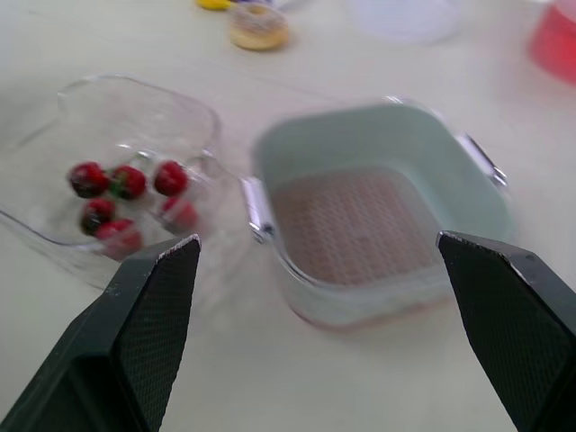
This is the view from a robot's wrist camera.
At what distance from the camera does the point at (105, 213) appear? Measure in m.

0.278 meters

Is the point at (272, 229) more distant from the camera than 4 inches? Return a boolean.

True

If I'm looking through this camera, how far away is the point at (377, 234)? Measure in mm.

282 millimeters

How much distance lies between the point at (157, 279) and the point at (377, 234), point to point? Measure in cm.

23.3 centimeters

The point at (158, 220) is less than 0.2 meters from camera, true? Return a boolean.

False

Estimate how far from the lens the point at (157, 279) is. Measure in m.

0.069 meters

